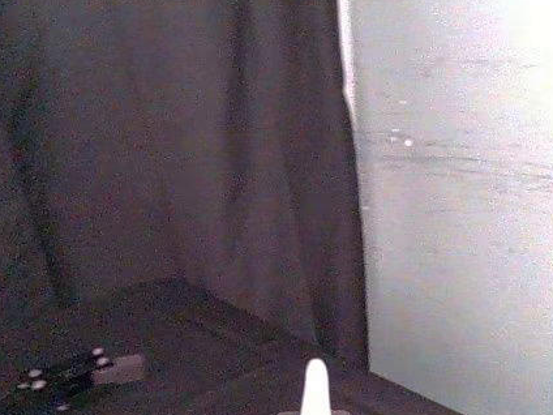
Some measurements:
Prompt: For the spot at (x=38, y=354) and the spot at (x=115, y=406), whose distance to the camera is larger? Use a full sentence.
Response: Checking the spot at (x=38, y=354) against the spot at (x=115, y=406), the farther from the camera turns out to be the spot at (x=38, y=354).

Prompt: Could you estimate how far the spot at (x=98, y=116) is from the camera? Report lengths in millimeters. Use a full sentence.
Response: The spot at (x=98, y=116) sits 726 millimetres from the camera.

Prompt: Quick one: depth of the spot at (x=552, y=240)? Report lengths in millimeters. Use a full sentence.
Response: The camera is separated from the spot at (x=552, y=240) by 651 millimetres.

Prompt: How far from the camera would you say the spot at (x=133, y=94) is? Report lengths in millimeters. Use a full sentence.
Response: The distance from the camera to the spot at (x=133, y=94) comes out to 744 millimetres.

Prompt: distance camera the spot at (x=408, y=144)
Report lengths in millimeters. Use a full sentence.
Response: The photo places the spot at (x=408, y=144) at a depth of 783 millimetres.

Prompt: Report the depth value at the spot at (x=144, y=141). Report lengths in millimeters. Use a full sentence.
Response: In camera coordinates, the spot at (x=144, y=141) has a depth of 768 millimetres.

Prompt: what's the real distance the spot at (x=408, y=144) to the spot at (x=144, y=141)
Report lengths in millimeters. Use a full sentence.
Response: Measured point to point, the spot at (x=408, y=144) and the spot at (x=144, y=141) are 397 millimetres apart.

